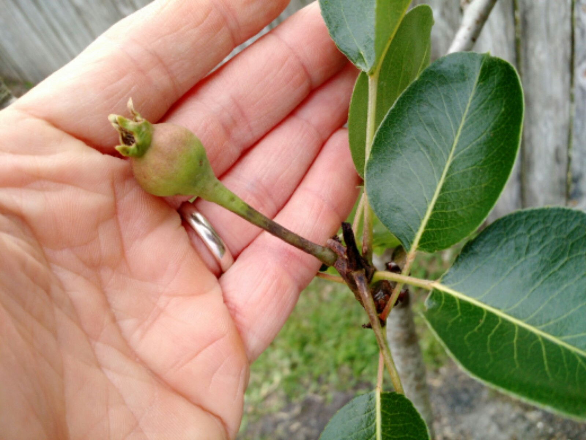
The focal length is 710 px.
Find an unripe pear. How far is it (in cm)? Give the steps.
Pixel: (190, 173)
Endpoints: (108, 118), (331, 264)
Size in the image = √((331 − 108)² + (264 − 118)²) = 267 px
True size ≈ 6.3 cm
Depth = focal length × true size ÷ size in the image = 710 × 6.3 ÷ 267 = 16.8 cm
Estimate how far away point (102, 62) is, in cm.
19.4
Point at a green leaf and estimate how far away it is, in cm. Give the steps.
Pixel: (447, 151)
Endpoints: (401, 242), (492, 57)
Size in the image = √((492 − 401)² + (242 − 57)²) = 206 px
True size ≈ 4.8 cm
Depth = focal length × true size ÷ size in the image = 710 × 4.8 ÷ 206 = 16.5 cm
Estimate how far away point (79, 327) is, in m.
0.18
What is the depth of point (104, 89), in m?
0.19
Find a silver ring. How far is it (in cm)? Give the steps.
Pixel: (207, 235)
Endpoints: (183, 204), (230, 266)
Size in the image = √((230 − 183)² + (266 − 204)²) = 78 px
True size ≈ 2.3 cm
Depth = focal length × true size ÷ size in the image = 710 × 2.3 ÷ 78 = 20.9 cm
